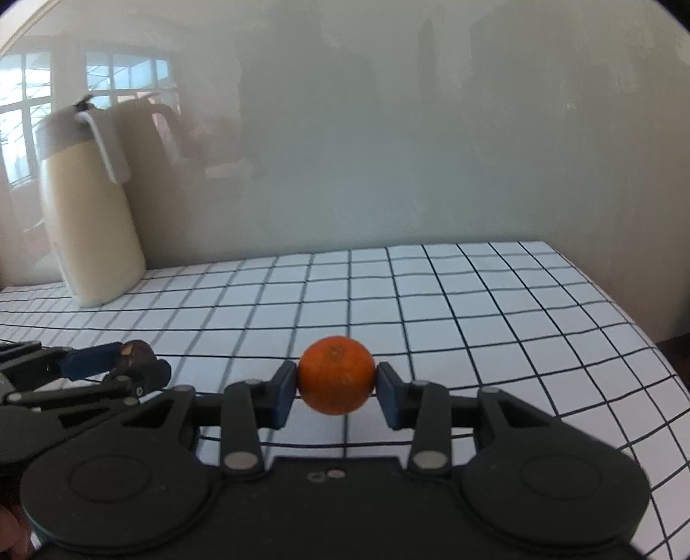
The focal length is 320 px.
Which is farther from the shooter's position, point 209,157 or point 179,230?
point 179,230

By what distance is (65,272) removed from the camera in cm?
31.9

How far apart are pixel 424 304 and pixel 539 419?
0.757 ft

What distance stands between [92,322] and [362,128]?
41.3cm

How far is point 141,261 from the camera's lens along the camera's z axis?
0.405 meters

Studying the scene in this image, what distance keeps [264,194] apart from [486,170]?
289mm

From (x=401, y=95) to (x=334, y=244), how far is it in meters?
0.213

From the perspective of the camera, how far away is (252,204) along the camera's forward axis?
1.313 ft

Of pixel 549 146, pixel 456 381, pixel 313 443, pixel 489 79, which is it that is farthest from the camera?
pixel 549 146

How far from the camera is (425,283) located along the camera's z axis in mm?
324

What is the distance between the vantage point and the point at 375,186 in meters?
0.383

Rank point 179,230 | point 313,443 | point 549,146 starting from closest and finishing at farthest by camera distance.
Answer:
1. point 313,443
2. point 549,146
3. point 179,230

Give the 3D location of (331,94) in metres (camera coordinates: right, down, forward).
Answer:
(-0.007, -0.232, 0.328)

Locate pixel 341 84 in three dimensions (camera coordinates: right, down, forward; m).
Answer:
(0.005, -0.244, 0.321)

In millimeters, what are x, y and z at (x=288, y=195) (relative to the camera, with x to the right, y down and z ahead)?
(-62, -122, 394)

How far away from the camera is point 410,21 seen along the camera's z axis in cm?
27.2

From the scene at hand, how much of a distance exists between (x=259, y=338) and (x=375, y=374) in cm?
16.3

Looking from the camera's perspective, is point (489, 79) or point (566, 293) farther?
point (489, 79)

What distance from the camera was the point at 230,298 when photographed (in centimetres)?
33.7

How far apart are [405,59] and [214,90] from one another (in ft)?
0.774

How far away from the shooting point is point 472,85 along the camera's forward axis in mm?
307

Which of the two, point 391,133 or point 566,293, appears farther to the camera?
point 391,133

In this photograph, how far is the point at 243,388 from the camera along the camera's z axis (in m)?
0.089
